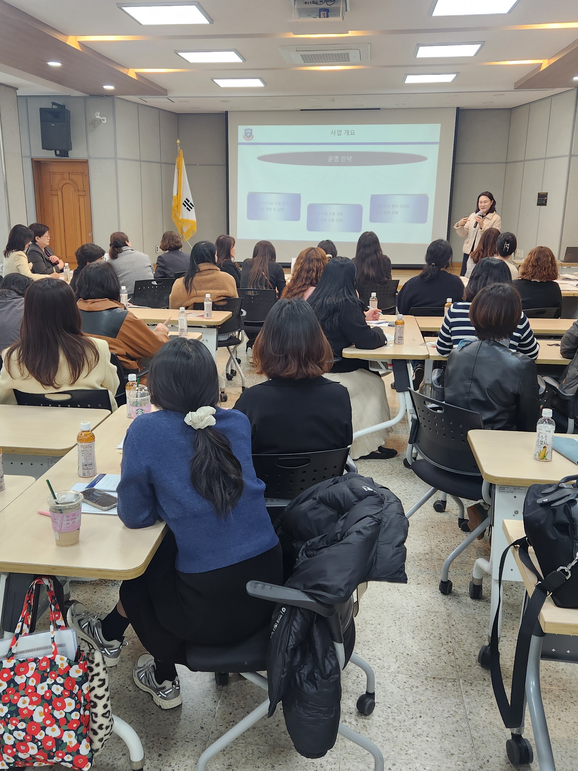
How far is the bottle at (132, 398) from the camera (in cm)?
302.1
